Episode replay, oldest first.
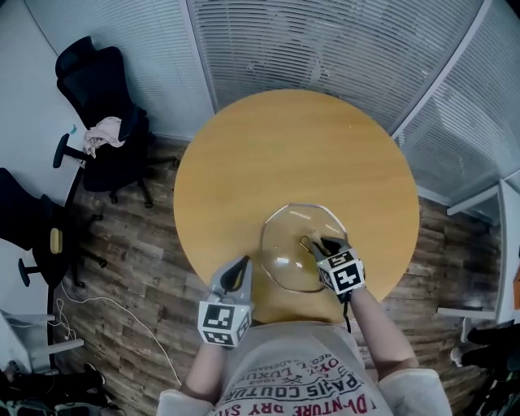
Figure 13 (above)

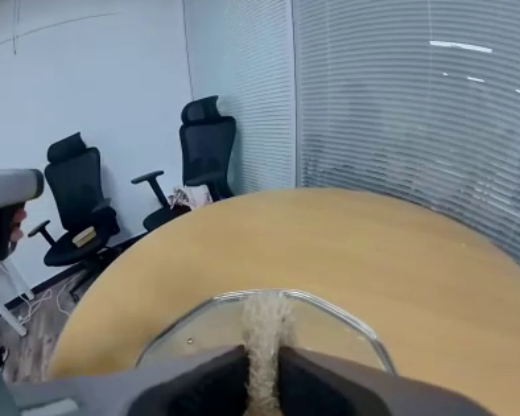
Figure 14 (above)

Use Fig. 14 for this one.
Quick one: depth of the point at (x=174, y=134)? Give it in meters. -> 1.71 m.
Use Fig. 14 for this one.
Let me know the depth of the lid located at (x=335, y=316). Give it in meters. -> 0.23 m.
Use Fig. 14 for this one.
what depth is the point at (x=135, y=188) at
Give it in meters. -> 1.68 m.
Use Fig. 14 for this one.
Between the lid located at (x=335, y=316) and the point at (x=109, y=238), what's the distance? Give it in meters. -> 1.53 m.
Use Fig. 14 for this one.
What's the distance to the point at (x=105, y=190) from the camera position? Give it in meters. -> 1.56 m.
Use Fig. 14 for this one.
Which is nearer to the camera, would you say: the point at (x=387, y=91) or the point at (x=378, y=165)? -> The point at (x=387, y=91).
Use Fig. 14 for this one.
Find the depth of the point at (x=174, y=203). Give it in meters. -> 1.44 m.
